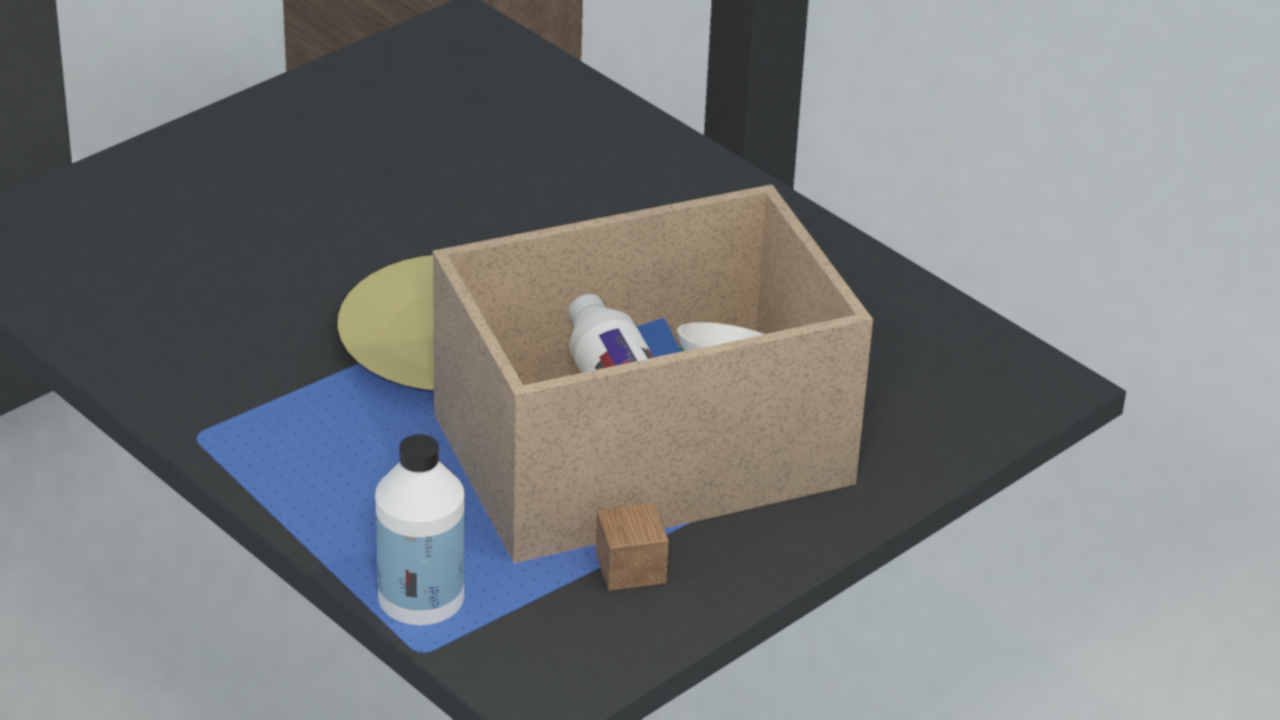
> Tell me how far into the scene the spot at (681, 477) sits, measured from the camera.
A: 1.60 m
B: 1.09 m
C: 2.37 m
C
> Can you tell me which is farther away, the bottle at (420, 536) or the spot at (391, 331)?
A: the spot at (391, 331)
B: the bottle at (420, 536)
A
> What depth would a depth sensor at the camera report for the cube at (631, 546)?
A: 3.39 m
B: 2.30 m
B
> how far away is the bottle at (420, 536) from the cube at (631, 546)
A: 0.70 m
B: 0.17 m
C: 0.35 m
B
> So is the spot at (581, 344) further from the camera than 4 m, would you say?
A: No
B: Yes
A
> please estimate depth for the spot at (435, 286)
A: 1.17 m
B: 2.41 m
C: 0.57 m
B
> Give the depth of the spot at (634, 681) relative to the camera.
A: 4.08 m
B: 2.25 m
B
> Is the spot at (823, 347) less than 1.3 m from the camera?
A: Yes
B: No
B
